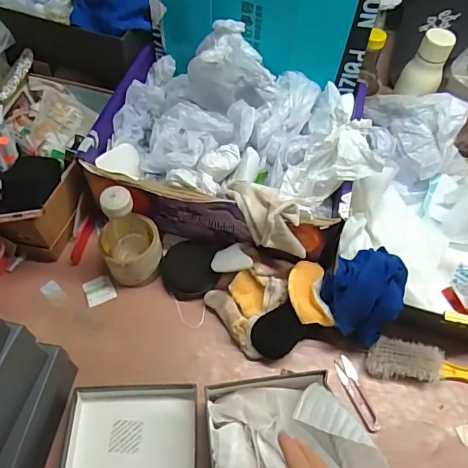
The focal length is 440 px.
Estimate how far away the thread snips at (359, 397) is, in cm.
61.7
